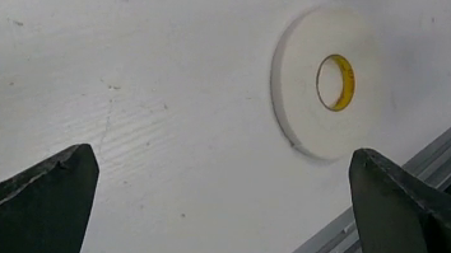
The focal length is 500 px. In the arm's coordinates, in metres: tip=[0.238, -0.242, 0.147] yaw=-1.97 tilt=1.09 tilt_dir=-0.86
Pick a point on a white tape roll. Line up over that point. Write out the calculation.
White tape roll: at (329, 40)
Where the gripper would land: (60, 142)
Offset right in the image ≈ 0.188 m
Offset up in the image ≈ 0.069 m
Image right, in the arm's axes = (cos(yaw), sin(yaw)) = (cos(-1.97), sin(-1.97)) = (-0.389, -0.921)
Image up, in the arm's axes = (-sin(yaw), cos(yaw)) = (0.921, -0.389)
Move = offset right × image right + offset up × image up = 0.188 × (-0.389, -0.921) + 0.069 × (0.921, -0.389) = (-0.010, -0.200) m
Target = tip + move = (0.238, -0.242) + (-0.010, -0.200) = (0.228, -0.442) m
Length of the move = √((-0.010)² + (-0.200)²) = 0.200 m
Lined up to begin with (within 0.02 m)? 0.200 ≥ 0.02, so no
